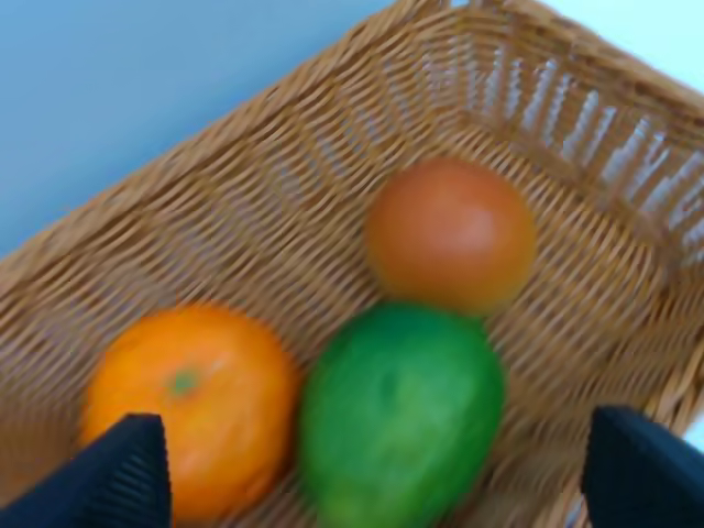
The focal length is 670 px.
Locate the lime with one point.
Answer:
(398, 413)

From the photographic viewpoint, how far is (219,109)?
313mm

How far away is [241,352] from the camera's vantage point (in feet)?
0.737

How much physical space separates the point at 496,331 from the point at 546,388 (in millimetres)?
29

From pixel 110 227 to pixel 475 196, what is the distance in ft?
0.442

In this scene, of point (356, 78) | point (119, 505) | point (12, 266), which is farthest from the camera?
point (356, 78)

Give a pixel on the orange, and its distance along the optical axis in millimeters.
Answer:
(185, 402), 213 millimeters

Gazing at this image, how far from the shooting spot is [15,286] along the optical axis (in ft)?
0.737

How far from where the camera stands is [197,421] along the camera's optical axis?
0.211 meters

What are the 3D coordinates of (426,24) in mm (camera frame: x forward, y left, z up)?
(286, -29, 103)

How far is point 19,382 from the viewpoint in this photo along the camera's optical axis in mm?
248

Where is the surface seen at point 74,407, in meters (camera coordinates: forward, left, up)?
(0.257, 0.108, -0.053)

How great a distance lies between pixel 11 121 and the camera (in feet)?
0.845

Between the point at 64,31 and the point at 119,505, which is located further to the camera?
the point at 64,31

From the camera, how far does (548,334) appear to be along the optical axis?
0.271 meters

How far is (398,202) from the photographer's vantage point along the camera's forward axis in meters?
0.260

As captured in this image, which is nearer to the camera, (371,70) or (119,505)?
(119,505)

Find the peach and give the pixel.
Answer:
(449, 233)

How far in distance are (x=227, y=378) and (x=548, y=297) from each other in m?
0.139

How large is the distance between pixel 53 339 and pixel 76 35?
0.365 feet
